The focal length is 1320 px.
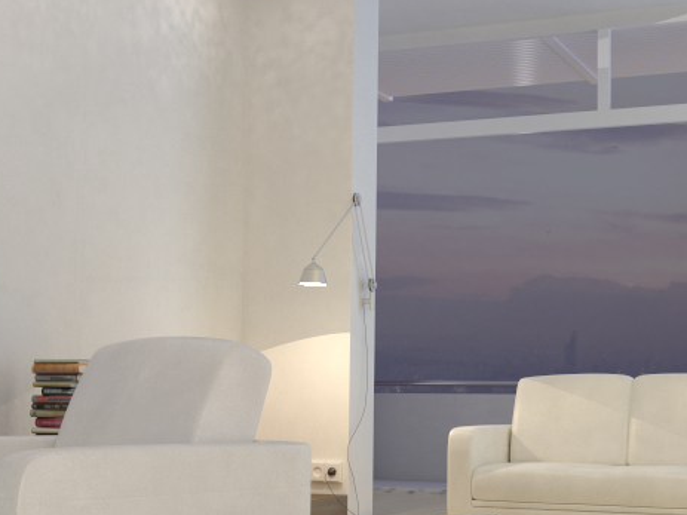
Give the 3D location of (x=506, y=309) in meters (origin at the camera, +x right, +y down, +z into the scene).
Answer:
(1.82, 0.58, 14.63)

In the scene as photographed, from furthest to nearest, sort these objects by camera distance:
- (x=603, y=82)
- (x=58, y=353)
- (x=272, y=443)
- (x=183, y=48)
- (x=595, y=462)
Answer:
(x=603, y=82) > (x=183, y=48) > (x=595, y=462) > (x=58, y=353) > (x=272, y=443)

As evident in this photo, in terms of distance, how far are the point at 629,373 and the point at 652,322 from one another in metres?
0.65

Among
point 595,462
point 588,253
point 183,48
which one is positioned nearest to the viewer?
point 595,462

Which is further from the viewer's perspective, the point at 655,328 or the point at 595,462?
the point at 655,328

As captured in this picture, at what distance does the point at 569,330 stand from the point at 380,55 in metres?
5.25

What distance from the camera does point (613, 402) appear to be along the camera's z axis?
6.90 meters

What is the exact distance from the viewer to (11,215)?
5999 mm

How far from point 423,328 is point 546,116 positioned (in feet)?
16.0

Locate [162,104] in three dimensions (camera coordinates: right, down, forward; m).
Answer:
(-0.97, -0.82, 7.16)

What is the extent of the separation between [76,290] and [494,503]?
90.5 inches

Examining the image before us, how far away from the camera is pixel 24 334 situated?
6.05 metres

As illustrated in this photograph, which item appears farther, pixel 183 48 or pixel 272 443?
pixel 183 48

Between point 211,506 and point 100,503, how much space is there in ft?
1.04

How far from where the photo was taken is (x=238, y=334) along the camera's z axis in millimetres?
7802

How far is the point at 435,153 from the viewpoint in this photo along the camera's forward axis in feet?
47.9

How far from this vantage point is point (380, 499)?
935 centimetres

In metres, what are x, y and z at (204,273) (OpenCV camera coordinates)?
(-0.78, 0.09, 7.48)

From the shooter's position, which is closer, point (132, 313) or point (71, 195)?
point (71, 195)

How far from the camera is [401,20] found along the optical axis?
32.9ft

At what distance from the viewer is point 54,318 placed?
624cm

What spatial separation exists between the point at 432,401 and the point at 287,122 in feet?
13.4

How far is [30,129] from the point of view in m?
6.15
